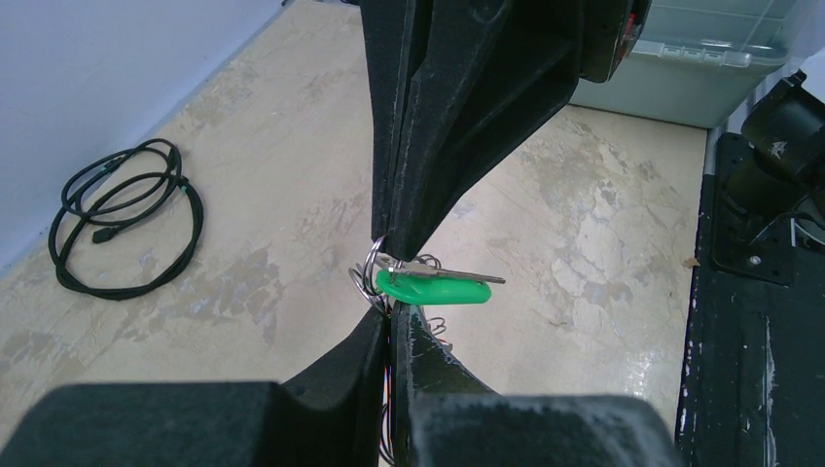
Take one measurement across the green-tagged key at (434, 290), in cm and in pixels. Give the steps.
Real span ≈ 3.9 cm
Endpoints: (377, 284), (488, 297)
Span in the image = sqrt((488 - 377)^2 + (297 - 284)^2) = 112 px
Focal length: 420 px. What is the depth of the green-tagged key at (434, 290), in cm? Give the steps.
Depth = focal length * real span / span in the image = 420 * 3.9 / 112 = 14.6 cm
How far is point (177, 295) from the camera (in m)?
0.45
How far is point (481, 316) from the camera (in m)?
0.41
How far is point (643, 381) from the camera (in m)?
0.37
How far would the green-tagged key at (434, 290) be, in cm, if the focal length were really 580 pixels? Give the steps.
Depth = focal length * real span / span in the image = 580 * 3.9 / 112 = 20.2 cm
